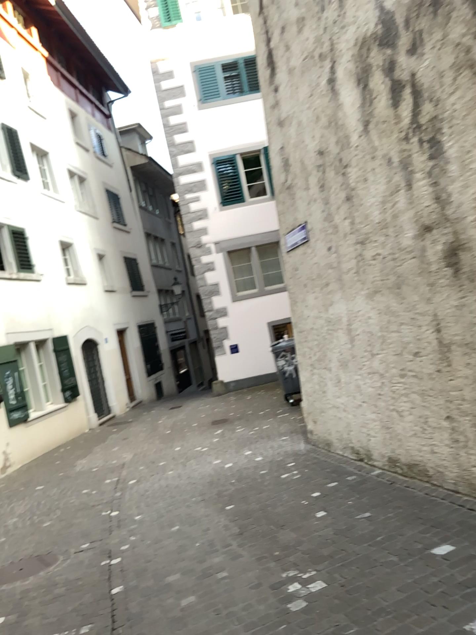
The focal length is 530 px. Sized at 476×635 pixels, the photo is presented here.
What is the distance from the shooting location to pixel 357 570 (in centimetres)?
307

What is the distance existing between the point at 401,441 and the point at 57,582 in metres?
3.02

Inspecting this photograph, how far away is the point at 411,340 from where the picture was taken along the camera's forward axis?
13.3 feet

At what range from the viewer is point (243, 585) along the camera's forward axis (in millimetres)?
3314

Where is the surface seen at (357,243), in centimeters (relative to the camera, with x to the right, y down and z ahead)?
(106, -59, 468)

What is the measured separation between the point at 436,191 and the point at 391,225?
65 cm

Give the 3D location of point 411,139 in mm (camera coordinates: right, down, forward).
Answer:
(1188, -1166, 3619)

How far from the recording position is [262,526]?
4297 millimetres

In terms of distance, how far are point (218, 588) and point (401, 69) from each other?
364 cm

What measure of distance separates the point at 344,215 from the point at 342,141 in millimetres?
648

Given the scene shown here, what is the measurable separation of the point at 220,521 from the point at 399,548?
6.36 ft

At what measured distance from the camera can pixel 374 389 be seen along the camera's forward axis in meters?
4.84

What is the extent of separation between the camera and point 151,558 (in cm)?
426

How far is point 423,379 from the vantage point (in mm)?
3984

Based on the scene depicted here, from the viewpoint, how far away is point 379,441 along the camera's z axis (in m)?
4.87

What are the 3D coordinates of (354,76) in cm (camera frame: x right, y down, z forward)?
(96, -190, 433)

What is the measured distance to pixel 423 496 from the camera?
13.0ft
